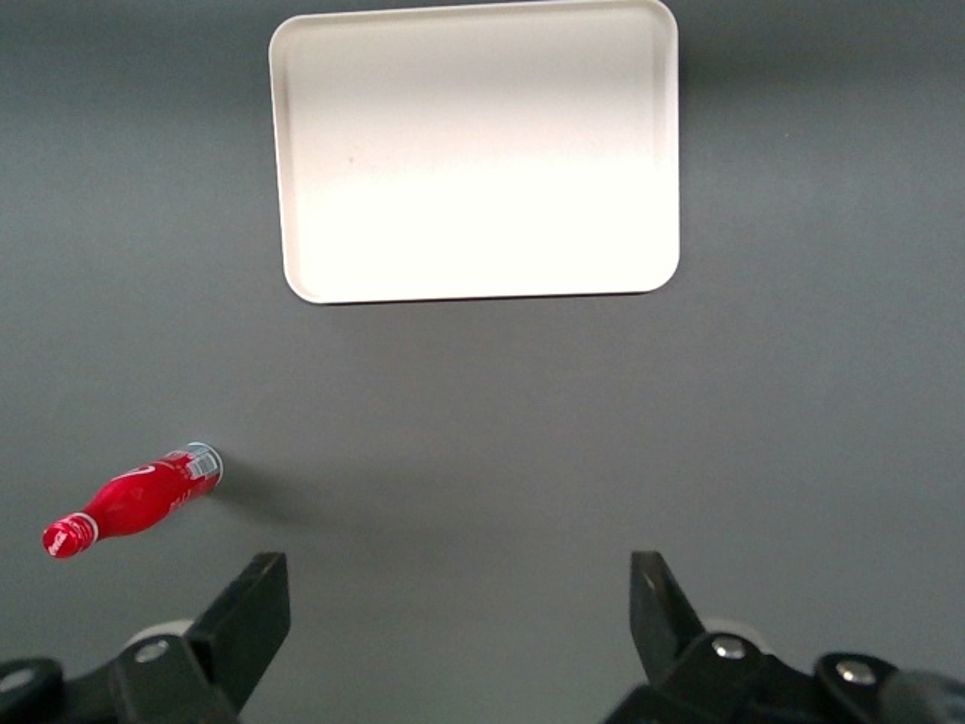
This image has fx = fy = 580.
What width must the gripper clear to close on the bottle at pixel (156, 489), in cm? 4.9
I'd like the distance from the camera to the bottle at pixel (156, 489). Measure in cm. 50.6
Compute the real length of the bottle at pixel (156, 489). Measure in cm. 18.0
